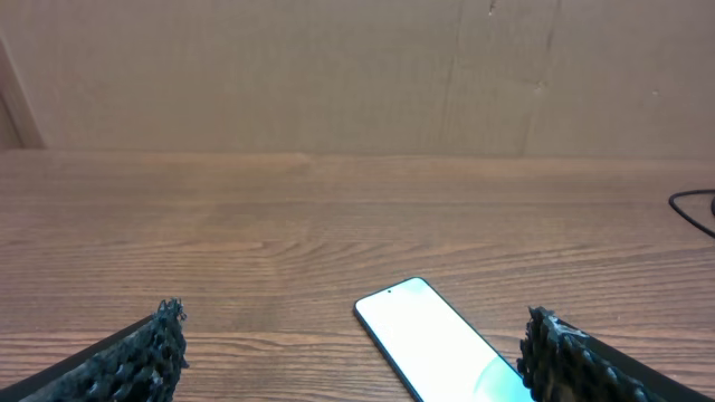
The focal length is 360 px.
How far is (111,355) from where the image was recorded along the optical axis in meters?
0.069

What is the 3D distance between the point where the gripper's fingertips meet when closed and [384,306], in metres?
0.230

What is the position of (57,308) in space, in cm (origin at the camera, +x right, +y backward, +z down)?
(-26.3, -31.4, 9.4)

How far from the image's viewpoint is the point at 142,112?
0.585 metres

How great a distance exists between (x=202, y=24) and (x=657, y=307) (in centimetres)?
64.4

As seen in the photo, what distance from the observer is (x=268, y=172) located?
555 millimetres

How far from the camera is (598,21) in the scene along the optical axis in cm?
53.4

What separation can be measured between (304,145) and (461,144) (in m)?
0.269

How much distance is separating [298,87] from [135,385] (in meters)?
0.540

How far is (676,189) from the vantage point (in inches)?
21.02

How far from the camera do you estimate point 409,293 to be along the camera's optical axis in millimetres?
331

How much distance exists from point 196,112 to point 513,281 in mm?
526

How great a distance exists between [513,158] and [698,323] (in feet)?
1.168

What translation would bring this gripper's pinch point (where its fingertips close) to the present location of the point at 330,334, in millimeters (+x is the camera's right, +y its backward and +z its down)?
(-22, -202, 75)

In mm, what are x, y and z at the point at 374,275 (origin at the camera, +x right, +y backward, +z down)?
(16, -361, 73)

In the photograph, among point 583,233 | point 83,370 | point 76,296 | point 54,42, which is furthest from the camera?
point 54,42

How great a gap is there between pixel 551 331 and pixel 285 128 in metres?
0.564

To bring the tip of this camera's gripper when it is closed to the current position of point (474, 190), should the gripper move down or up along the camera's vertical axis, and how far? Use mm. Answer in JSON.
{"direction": "up", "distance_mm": 50}

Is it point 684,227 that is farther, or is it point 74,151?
point 74,151

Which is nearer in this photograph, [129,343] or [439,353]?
[129,343]

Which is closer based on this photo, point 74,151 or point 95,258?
point 95,258

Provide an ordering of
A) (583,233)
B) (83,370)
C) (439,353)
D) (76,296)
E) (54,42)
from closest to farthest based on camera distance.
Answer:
(83,370) < (439,353) < (76,296) < (583,233) < (54,42)

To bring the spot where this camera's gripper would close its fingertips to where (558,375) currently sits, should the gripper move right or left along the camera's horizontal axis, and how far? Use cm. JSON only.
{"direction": "right", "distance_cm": 4.7}

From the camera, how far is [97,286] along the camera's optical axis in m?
0.337

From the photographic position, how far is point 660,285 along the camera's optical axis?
35.6 centimetres

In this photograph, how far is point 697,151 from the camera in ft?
2.093

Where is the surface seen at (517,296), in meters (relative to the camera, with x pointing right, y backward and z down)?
(0.149, -0.339, 0.089)
